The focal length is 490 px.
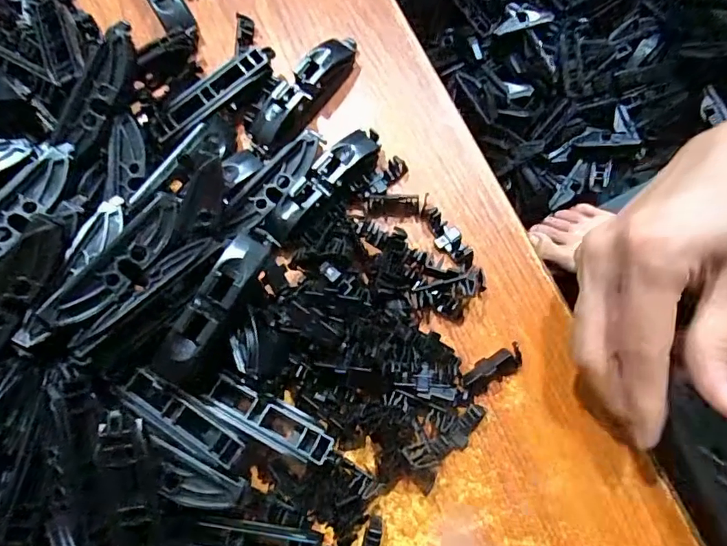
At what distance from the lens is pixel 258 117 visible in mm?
271

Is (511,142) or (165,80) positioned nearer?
(165,80)

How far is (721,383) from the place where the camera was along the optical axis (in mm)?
179

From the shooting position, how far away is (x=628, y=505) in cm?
21.7

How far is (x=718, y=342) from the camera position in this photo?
0.18 m

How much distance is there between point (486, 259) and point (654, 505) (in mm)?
131

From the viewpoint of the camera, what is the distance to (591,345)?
0.651ft

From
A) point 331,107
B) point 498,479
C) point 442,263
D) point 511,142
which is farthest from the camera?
point 511,142

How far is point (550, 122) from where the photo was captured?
1.944 feet

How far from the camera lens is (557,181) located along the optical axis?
1.948ft

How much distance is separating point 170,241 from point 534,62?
1.734ft

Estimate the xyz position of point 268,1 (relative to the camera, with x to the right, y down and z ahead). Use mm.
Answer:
(-58, -166, 301)

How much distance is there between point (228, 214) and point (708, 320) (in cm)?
21.8

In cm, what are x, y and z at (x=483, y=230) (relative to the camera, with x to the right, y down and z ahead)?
(6.1, -2.2, 25.1)

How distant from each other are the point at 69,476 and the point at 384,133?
220 millimetres

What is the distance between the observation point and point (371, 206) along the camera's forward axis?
0.26 metres

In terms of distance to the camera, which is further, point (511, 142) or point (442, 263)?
point (511, 142)

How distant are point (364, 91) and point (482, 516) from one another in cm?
22.7

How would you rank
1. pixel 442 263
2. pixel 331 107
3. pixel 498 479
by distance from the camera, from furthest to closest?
pixel 331 107 > pixel 442 263 > pixel 498 479

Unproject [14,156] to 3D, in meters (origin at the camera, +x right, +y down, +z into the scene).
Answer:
(-0.169, -0.056, 0.238)

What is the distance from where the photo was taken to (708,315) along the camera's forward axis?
185mm

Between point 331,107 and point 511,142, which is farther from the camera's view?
point 511,142

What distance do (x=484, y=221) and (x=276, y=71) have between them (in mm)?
149
